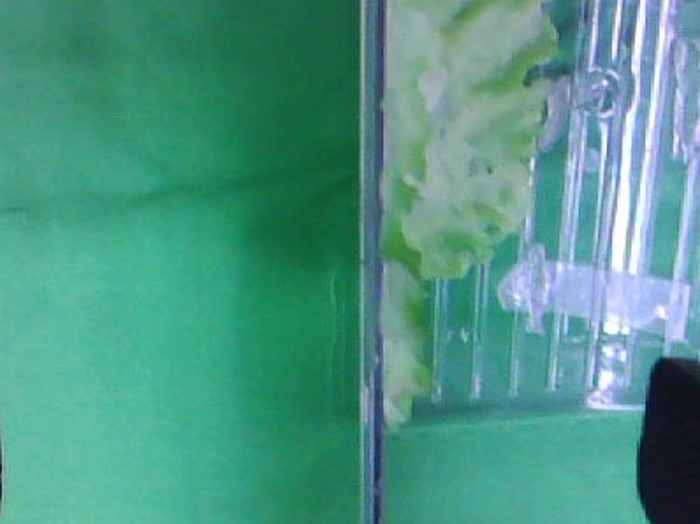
Does dragging the lettuce located at (x=472, y=32) leftward take it away from the middle of the image? No
To set a sponge in the opposite half of the image from the lettuce located at (x=472, y=32), should the robot put it in the left or right half? Left
